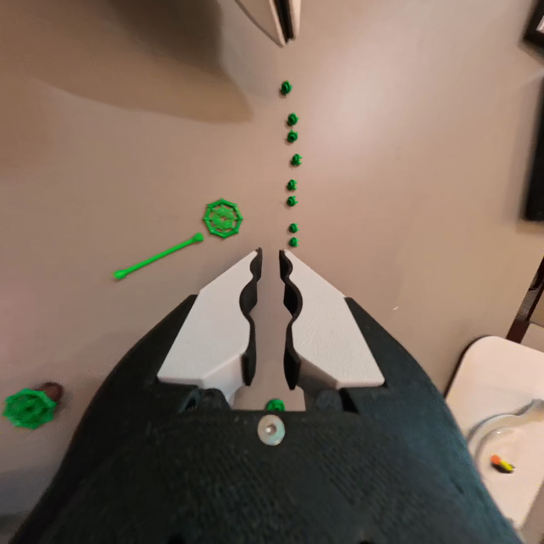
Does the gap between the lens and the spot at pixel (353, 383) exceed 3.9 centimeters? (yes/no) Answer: yes
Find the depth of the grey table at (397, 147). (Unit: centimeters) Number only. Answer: 19
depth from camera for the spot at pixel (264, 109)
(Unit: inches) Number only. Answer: 7
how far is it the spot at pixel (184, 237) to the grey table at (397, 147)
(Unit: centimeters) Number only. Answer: 19
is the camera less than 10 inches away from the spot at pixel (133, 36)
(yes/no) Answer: yes
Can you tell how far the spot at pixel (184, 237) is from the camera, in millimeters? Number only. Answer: 174
